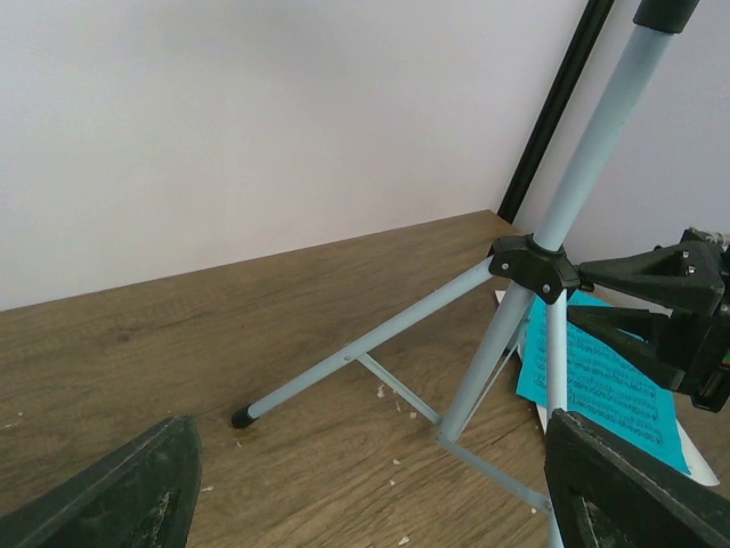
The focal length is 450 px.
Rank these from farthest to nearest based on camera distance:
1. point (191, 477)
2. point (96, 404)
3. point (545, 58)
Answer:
point (545, 58)
point (96, 404)
point (191, 477)

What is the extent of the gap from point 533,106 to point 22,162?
0.79 m

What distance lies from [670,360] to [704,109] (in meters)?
0.57

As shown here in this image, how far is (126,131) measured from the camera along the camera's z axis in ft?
1.55

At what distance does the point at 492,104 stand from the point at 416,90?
0.18 m

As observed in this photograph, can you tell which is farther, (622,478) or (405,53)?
(405,53)

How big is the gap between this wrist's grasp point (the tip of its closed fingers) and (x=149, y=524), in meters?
0.04

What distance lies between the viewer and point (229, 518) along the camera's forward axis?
1.263 ft

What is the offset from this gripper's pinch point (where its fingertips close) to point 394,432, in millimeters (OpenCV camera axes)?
(26, 133, 390)

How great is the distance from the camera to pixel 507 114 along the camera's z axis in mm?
800

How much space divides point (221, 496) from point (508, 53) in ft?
2.38

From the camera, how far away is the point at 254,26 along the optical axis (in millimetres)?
479

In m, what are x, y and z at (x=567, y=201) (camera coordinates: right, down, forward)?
(0.124, -0.048, 0.278)

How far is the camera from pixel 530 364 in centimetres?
59.2

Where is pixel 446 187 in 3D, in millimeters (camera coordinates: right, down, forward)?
(143, -167, 831)

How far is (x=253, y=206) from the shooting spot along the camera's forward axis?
24.40 inches

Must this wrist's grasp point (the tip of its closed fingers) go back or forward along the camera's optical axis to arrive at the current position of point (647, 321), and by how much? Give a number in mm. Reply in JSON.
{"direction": "forward", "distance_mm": 226}

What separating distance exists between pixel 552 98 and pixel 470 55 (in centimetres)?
24.6

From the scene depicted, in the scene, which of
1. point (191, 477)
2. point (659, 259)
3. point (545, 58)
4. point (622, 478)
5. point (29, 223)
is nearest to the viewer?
point (622, 478)

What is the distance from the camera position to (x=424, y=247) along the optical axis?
0.79 meters

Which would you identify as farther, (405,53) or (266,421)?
(405,53)

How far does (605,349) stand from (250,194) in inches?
22.03

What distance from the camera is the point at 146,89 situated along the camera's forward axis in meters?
0.46

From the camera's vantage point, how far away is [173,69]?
46.0cm

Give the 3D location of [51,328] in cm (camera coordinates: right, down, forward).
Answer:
(-36.2, 5.7, 50.3)

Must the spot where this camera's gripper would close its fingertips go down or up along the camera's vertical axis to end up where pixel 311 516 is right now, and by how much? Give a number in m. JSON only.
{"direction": "down", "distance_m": 0.180}

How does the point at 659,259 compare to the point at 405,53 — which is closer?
the point at 659,259
